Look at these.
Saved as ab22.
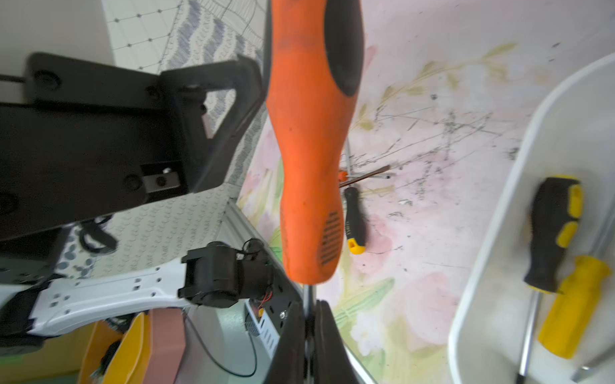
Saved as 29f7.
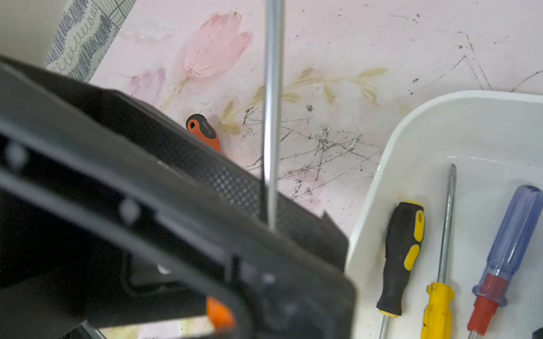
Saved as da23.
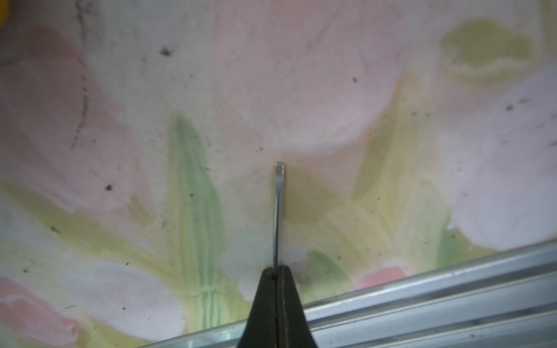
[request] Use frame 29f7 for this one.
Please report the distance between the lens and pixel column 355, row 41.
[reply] 39.7 cm.
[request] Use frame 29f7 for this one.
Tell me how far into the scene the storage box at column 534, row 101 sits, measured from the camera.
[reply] 23.3 cm.
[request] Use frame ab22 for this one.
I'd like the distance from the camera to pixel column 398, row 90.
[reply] 32.2 cm.
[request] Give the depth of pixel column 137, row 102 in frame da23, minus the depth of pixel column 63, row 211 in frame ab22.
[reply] -2.5 cm.
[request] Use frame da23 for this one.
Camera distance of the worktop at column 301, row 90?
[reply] 6.1 cm.
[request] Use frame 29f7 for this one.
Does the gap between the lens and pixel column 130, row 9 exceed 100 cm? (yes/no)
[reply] No.
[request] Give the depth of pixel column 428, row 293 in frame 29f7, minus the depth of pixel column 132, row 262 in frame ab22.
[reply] -32.0 cm.
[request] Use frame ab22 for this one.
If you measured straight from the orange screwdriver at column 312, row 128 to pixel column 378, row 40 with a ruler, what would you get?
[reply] 39.7 cm.
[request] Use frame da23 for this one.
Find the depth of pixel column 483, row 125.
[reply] 6.4 cm.
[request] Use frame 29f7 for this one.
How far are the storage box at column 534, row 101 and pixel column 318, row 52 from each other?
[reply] 22.9 cm.
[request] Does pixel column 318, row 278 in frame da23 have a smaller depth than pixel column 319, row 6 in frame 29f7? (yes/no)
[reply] Yes.
